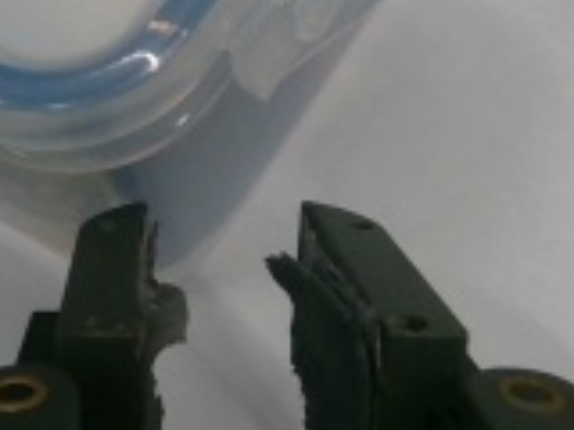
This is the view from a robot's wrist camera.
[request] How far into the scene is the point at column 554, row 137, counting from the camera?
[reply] It's roughly 15.6 cm from the lens.
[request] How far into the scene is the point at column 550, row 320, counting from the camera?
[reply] It's roughly 14.0 cm from the lens.
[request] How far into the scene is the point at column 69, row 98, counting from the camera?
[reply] It's roughly 7.8 cm from the lens.
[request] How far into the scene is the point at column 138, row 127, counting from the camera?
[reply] It's roughly 8.3 cm from the lens.
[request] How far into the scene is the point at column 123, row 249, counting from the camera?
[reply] It's roughly 9.1 cm from the lens.
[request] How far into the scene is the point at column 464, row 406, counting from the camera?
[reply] It's roughly 7.3 cm from the lens.
